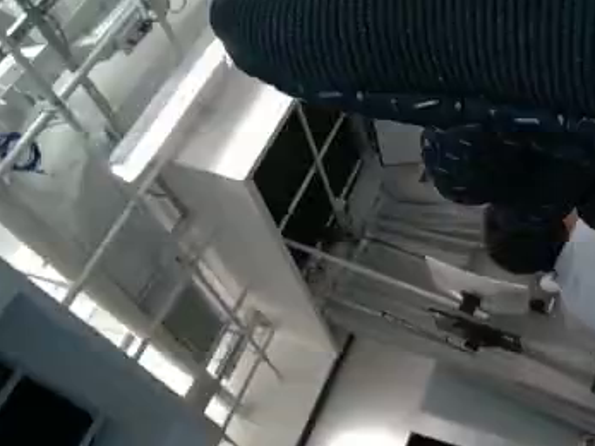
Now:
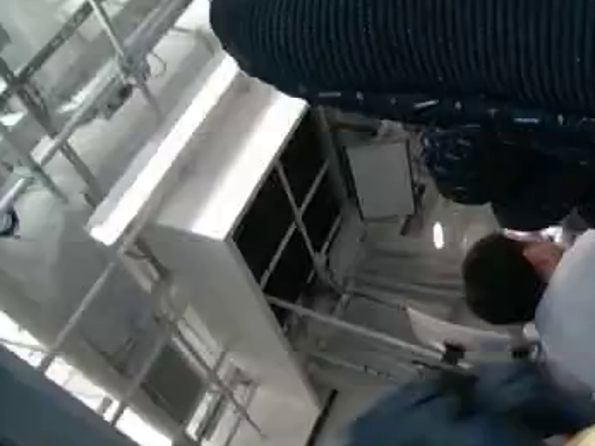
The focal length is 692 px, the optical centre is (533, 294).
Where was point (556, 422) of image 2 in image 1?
moved
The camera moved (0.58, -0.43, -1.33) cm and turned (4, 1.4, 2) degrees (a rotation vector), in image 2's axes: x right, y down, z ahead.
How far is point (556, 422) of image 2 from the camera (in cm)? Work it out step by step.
Same point in image 1: it moved, so can't triangulate
Depth: about 20.7 cm
